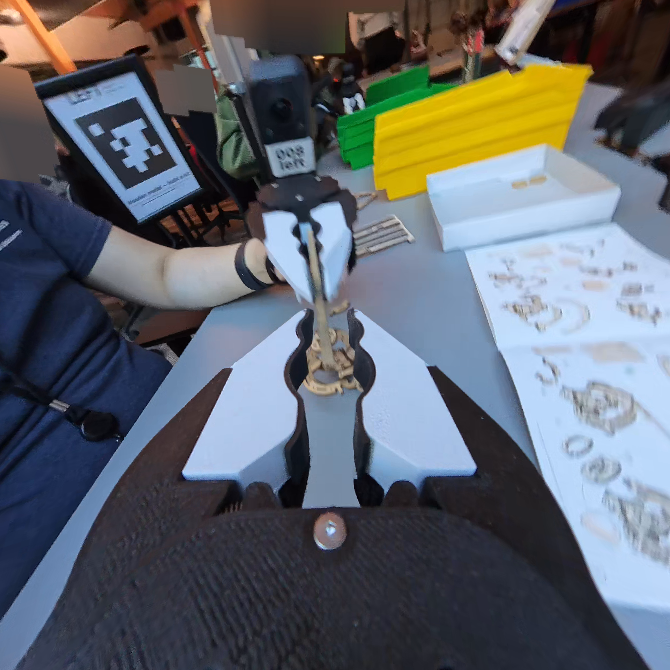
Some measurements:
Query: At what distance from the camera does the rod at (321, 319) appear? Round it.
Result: 18 centimeters
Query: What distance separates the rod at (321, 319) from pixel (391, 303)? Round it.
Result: 15 centimeters
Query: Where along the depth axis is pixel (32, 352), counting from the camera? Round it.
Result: 30 centimeters
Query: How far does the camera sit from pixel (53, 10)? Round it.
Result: 376 centimeters
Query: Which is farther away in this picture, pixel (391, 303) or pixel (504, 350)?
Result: pixel (391, 303)
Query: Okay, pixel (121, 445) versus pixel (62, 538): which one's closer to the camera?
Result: pixel (62, 538)
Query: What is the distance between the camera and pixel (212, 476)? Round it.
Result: 6 centimeters
